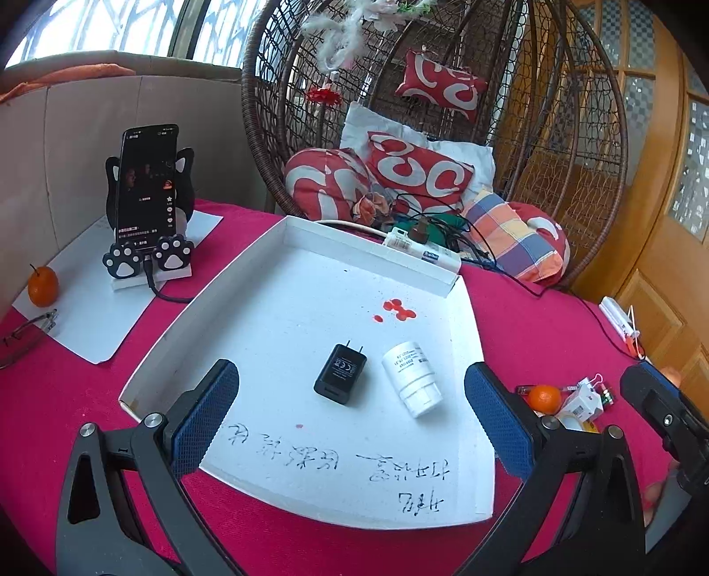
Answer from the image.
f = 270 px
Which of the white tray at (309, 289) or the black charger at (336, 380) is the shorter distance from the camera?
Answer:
The black charger.
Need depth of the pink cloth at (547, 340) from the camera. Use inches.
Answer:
13.8 in.
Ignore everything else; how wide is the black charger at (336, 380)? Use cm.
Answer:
2.7 cm.
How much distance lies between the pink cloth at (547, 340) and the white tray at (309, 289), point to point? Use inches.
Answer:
14.9 in.
